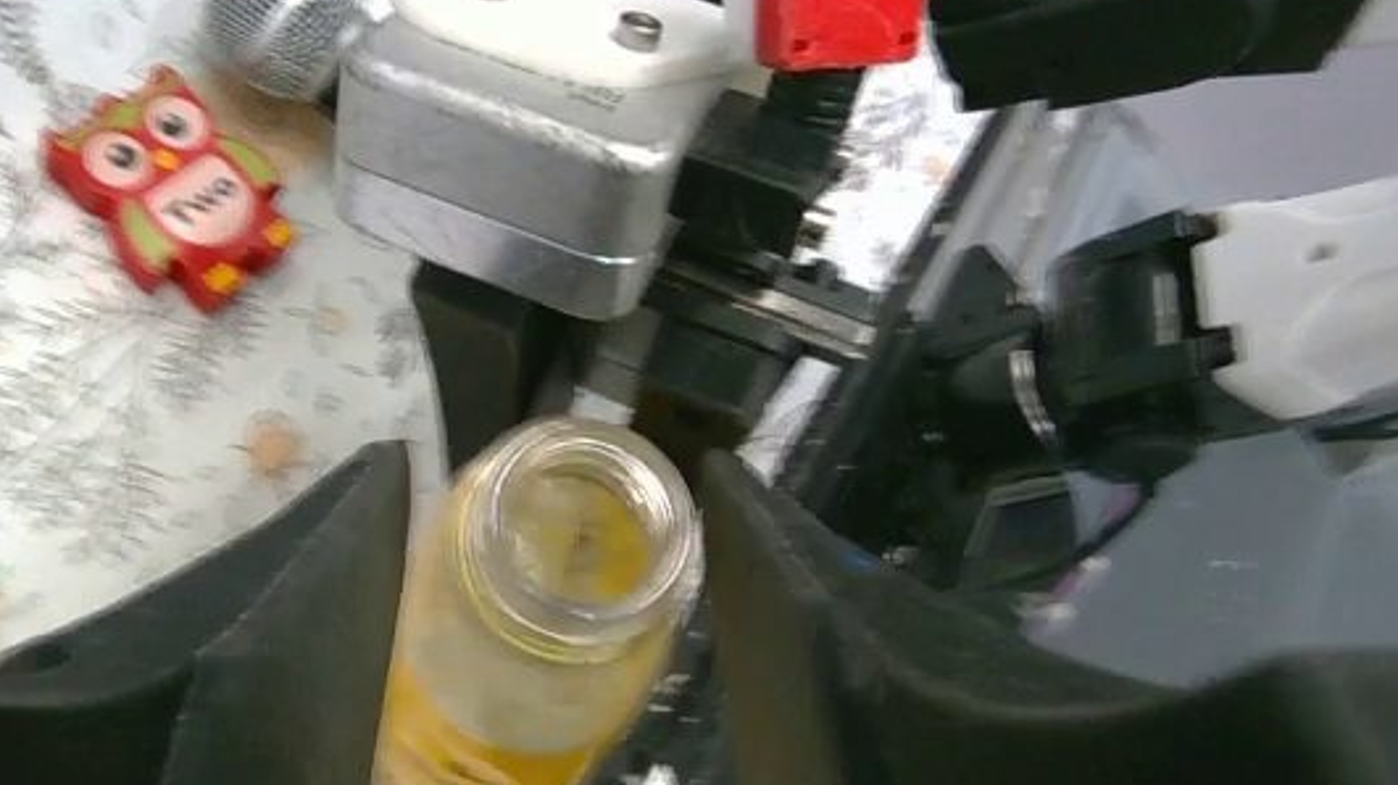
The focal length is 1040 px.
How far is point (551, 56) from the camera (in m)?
0.12
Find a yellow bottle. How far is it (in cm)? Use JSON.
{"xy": [551, 588], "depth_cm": 14.3}
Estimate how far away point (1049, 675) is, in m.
0.07
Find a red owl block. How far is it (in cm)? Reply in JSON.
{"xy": [182, 196], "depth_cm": 31.7}
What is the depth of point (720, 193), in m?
0.12
